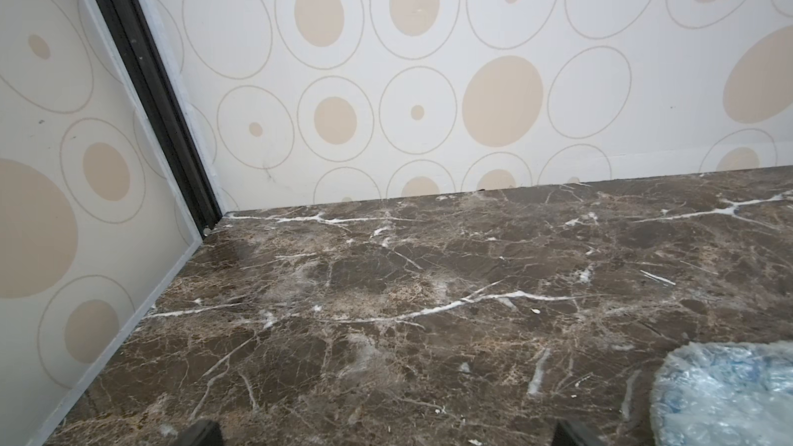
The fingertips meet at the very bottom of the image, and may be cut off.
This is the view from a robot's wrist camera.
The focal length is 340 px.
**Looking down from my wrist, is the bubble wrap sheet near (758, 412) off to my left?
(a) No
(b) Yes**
(a) No

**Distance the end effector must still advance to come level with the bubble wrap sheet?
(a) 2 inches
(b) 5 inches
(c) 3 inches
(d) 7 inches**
(a) 2 inches

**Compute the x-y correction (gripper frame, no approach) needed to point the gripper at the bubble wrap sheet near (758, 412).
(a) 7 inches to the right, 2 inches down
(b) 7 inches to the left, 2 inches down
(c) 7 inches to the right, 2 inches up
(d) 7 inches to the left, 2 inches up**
(a) 7 inches to the right, 2 inches down

